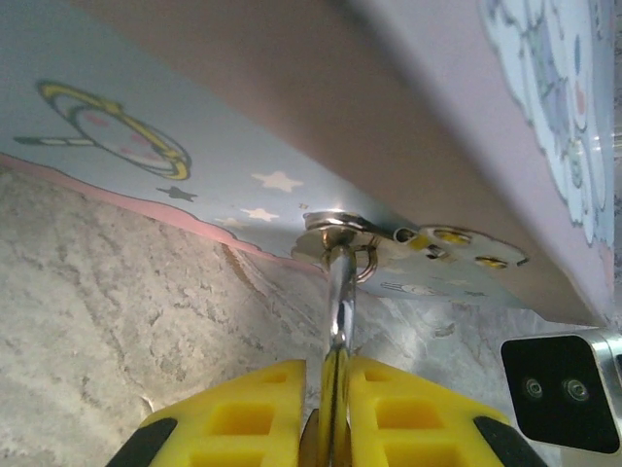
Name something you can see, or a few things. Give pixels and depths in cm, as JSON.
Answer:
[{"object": "small metal latch", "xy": [335, 222], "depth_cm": 7.1}]

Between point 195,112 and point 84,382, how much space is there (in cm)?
6.3

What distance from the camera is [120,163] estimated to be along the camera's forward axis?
0.200ft

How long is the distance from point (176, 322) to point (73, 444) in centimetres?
3.0

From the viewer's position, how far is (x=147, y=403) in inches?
3.35

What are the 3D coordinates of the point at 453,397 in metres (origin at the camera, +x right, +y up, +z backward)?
(0.026, -0.030, -0.069)

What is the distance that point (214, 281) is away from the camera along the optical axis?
99mm

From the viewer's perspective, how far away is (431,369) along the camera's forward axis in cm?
19.9

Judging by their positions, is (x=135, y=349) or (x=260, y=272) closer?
(x=135, y=349)

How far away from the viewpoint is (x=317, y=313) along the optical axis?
0.132m

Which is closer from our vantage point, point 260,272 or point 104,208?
point 104,208

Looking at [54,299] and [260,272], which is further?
[260,272]

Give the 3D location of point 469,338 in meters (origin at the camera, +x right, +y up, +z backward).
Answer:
(0.096, -0.062, -0.227)

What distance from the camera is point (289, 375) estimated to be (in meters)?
0.080

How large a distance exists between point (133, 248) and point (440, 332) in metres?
0.170

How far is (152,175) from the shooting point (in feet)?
0.208

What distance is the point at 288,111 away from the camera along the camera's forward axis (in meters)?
0.041
